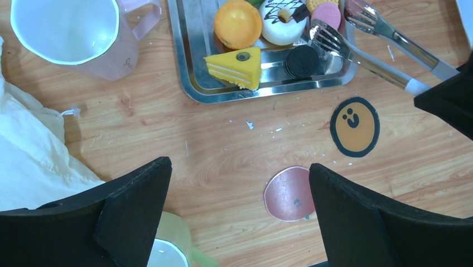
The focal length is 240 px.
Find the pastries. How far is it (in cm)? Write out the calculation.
Location: (237, 22)
Opposite edges: (213, 25), (262, 25)
Span in pixels = 262 − 213 = 49 px
Physical span ≈ 6.3 cm
Depth = focal length × physical span / span in pixels = 240 × 6.3 / 49 = 30.9 cm
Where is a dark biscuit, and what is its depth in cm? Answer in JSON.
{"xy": [303, 60], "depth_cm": 34.0}
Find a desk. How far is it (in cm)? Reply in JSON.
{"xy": [223, 150], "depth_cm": 33.7}
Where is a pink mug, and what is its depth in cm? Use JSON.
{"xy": [72, 34], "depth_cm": 26.9}
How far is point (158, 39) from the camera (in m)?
0.321
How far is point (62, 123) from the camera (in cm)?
28.8
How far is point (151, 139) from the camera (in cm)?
32.2
